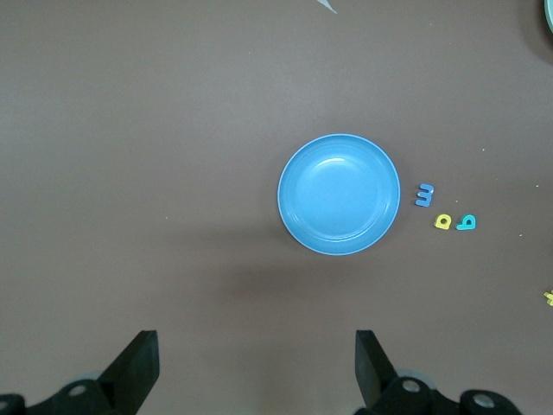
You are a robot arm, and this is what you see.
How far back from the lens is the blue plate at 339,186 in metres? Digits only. 0.554
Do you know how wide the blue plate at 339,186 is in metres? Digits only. 0.196
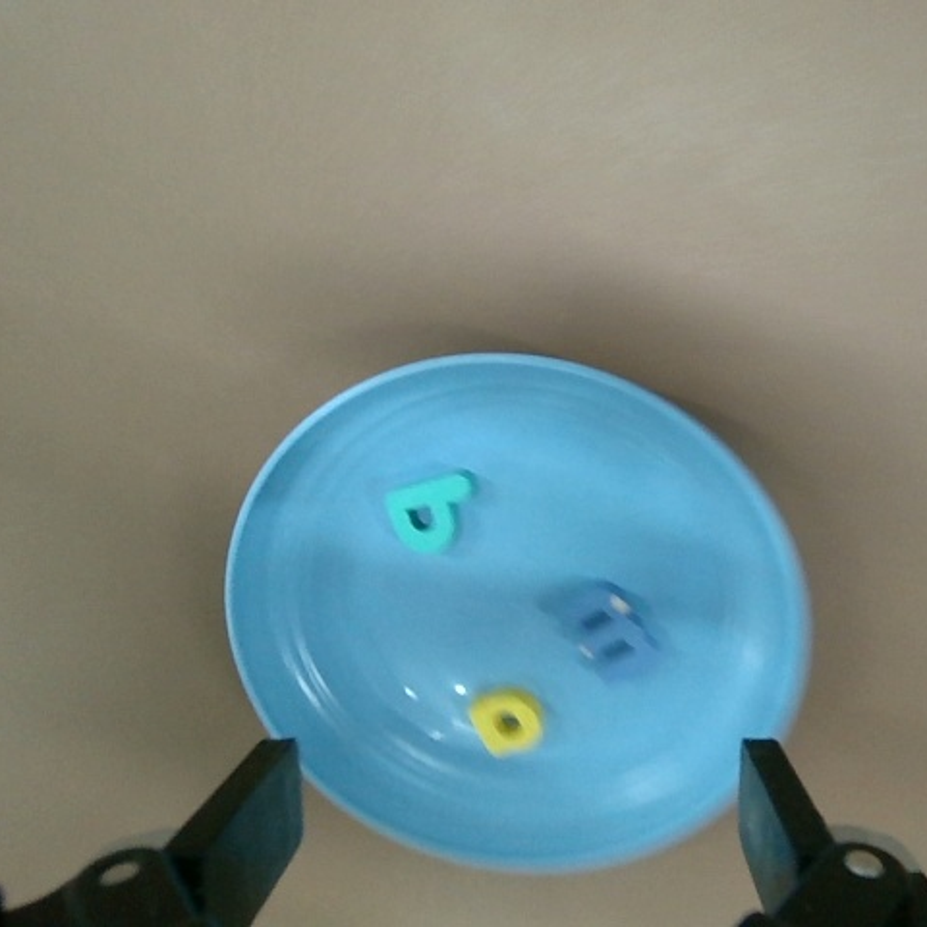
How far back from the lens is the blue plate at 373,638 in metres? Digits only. 0.281
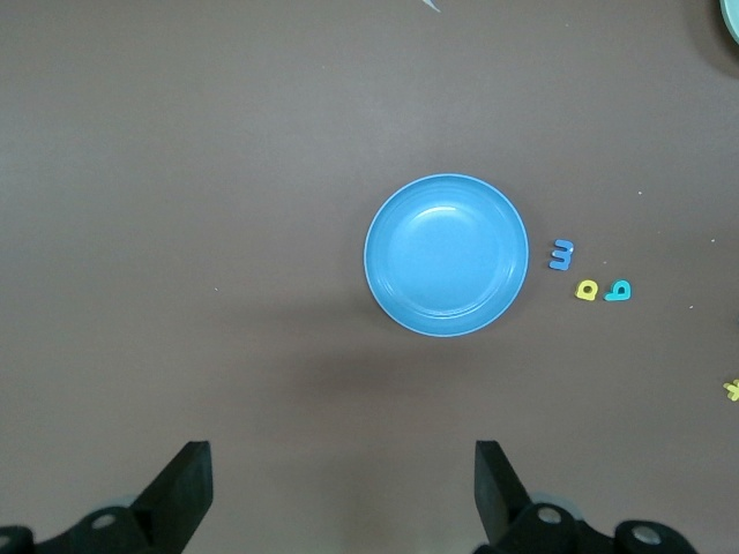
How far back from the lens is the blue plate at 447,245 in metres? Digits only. 0.552
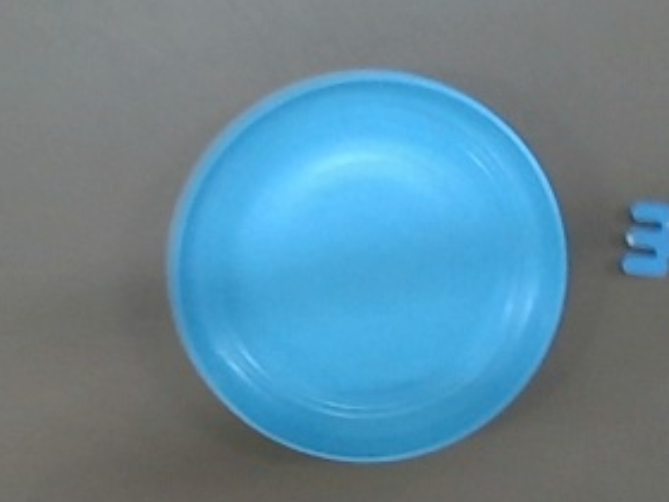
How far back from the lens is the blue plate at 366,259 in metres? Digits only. 0.479
